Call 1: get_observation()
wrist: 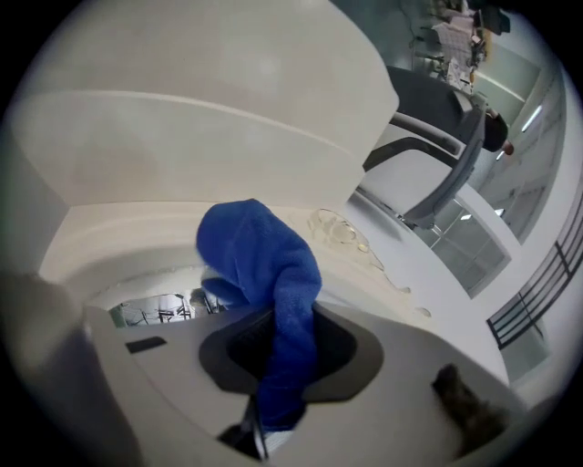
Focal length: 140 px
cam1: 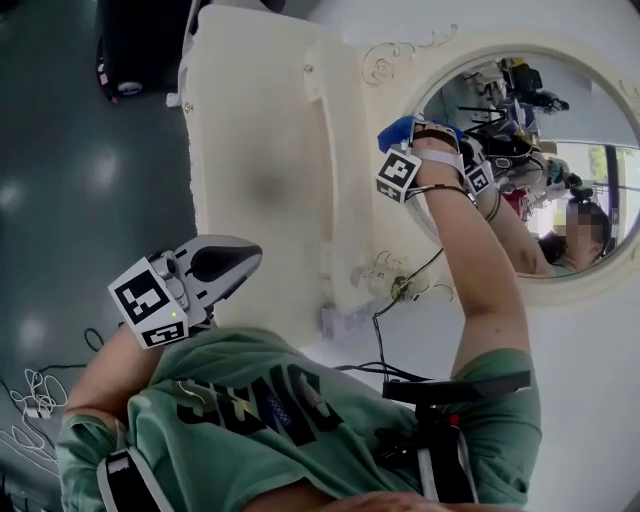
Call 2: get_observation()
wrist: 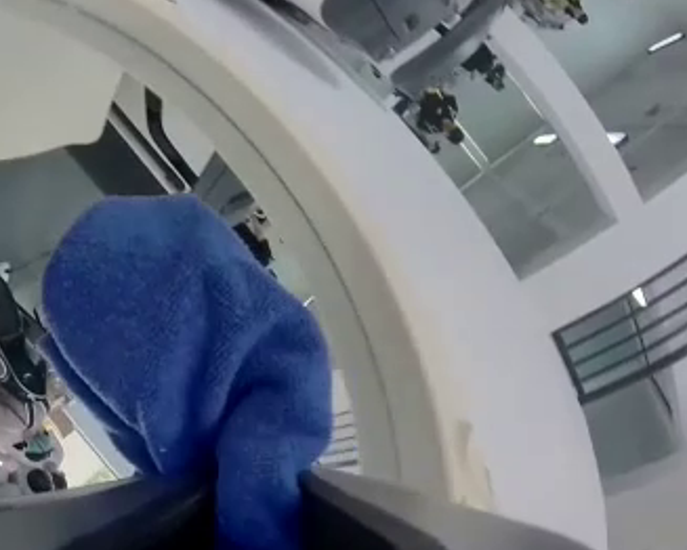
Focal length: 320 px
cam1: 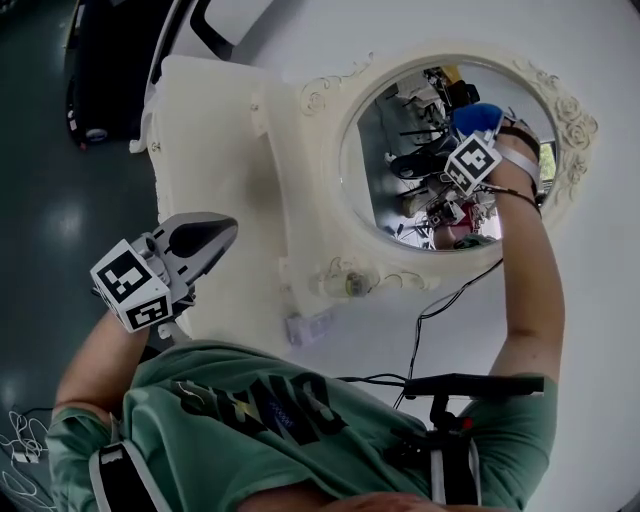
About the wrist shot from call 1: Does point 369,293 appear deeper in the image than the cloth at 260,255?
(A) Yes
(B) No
A
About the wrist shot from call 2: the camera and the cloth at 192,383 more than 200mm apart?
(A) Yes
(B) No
B
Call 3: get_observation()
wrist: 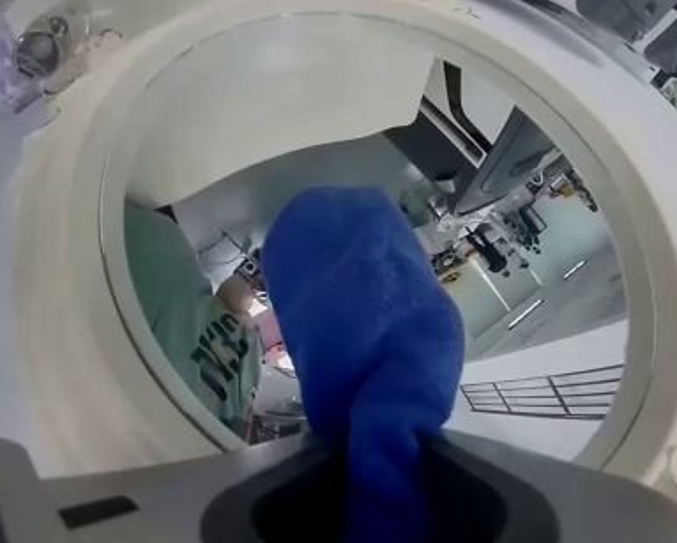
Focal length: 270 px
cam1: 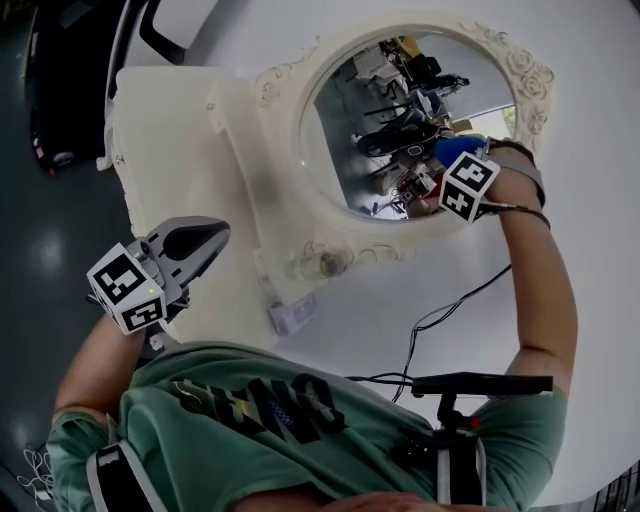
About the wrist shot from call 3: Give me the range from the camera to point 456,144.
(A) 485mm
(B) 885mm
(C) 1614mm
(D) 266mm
B
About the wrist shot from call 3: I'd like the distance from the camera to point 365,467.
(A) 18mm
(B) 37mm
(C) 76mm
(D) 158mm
C
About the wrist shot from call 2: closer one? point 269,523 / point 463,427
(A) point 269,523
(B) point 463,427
A
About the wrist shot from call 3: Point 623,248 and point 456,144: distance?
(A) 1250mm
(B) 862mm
B
